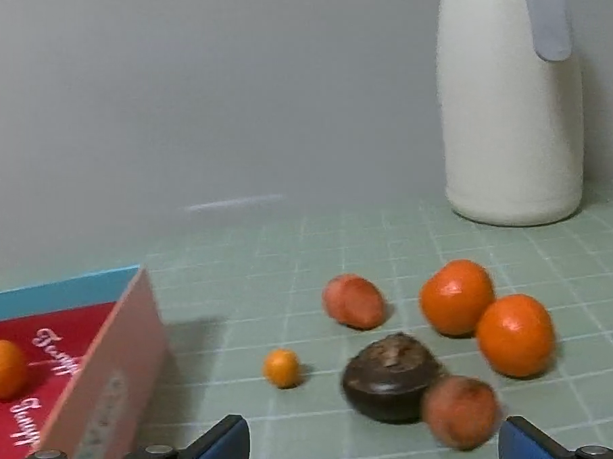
- Suppose a half-photo thumbnail must exclude the small orange fruit at (516,331). Which half, right or left, should it show?
A: right
B: left
- B: left
- An arrow drawn on the photo from the small orange fruit at (516,331) to the dark brown round fruit at (384,383) points which way horizontally, left or right?
A: right
B: left
- B: left
